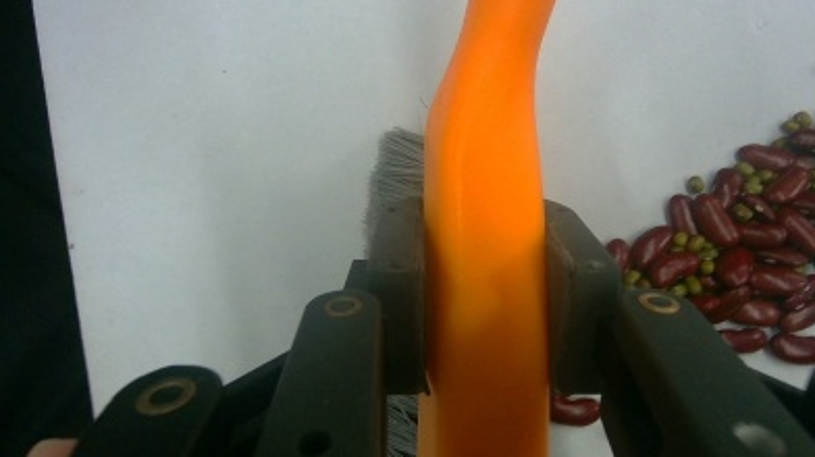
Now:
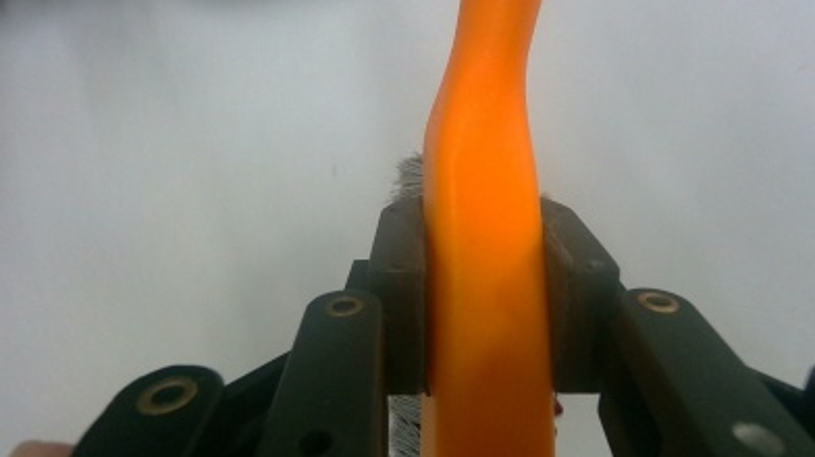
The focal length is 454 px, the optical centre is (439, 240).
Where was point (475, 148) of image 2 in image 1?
moved
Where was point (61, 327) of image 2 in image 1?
[255, 120]
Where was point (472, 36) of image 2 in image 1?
moved
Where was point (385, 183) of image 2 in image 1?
[696, 7]
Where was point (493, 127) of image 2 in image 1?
moved
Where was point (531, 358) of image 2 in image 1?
moved
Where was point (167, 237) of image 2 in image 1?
[395, 31]
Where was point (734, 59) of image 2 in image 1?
out of view
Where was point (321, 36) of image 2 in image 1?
out of view
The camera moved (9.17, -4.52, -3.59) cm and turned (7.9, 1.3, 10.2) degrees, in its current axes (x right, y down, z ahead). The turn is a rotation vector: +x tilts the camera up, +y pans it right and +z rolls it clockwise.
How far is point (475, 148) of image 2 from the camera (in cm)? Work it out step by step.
Match in image 1: it moved, so can't triangulate
Depth ~ 7.6 cm
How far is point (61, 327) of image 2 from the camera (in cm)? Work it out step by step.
Match in image 1: (255, 120)
Lens distortion: small
Without the rotation = (255, 120) rotated by (-7.9, -1.3, -10.2) degrees = (234, 218)
Disparity in x = 234 - 61 = 173 px
Pixels from centre = 234 - 439 = -205 px
Depth = (focal length * move right - pixels from centre * move ahead) / disparity = (454 * 9.17 - (-205) * (-3.59)) / 173 = (4163.18 - 735.95) / 173 = 3427.23 / 173 = 19.8 cm
